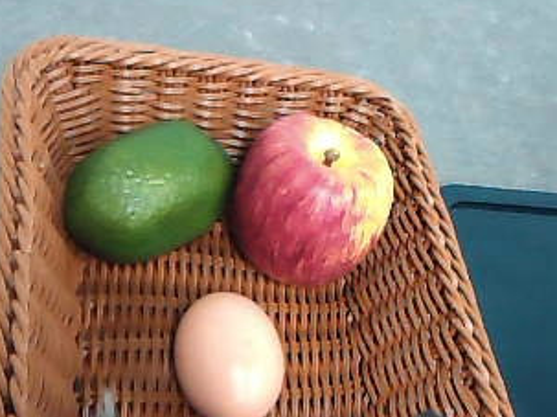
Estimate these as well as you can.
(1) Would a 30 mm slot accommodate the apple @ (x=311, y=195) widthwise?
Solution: No
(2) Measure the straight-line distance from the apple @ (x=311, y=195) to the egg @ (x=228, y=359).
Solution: 77 mm
